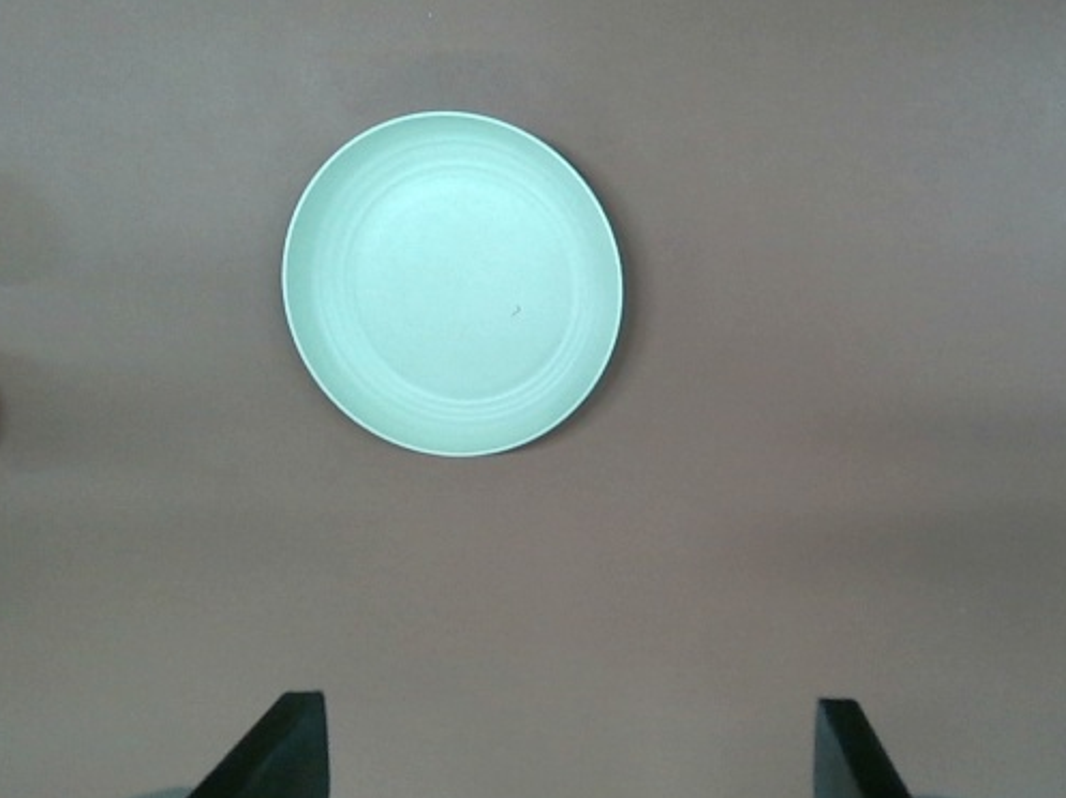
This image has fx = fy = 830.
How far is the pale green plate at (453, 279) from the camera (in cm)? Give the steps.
True size ≈ 22.7 cm
Opposite edges: (452, 112), (452, 455)
Size in pixels = 455 - 112 = 343 px
Distance from the camera = focal length · true size / size in pixels = 830 · 22.7 / 343 = 54.9 cm
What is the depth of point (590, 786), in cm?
64.1
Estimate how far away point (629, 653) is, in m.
0.618
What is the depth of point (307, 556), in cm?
61.4
